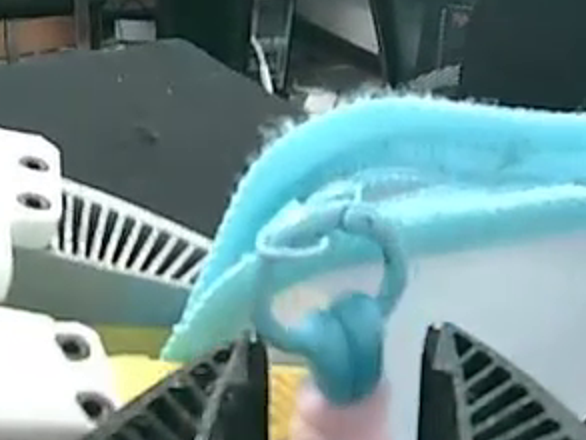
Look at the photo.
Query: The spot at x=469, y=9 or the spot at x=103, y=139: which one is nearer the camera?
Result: spot at x=103, y=139
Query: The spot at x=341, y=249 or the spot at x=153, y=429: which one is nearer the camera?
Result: spot at x=153, y=429
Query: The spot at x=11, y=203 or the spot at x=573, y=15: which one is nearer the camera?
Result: spot at x=11, y=203
